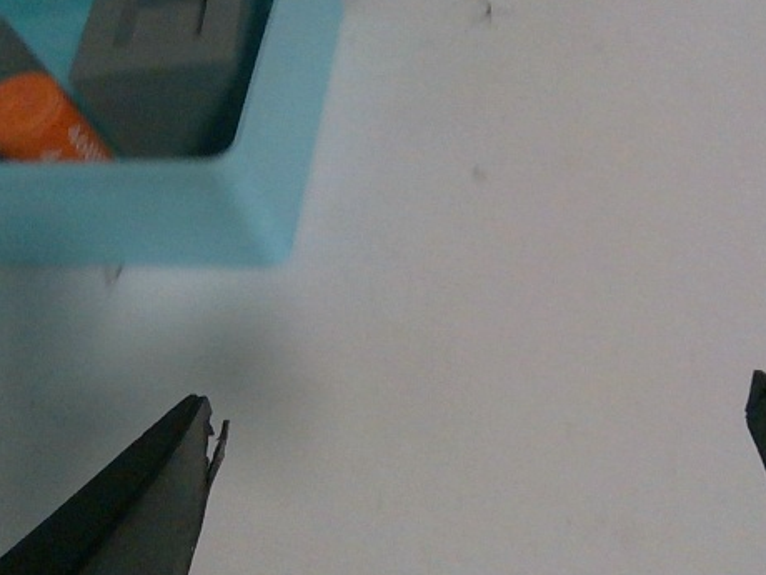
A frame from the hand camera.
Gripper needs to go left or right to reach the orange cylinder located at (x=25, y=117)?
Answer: left
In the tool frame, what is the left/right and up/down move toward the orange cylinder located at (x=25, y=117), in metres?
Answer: left by 0.204 m, then down by 0.042 m
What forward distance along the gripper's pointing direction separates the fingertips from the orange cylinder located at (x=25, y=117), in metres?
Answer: 0.256 m
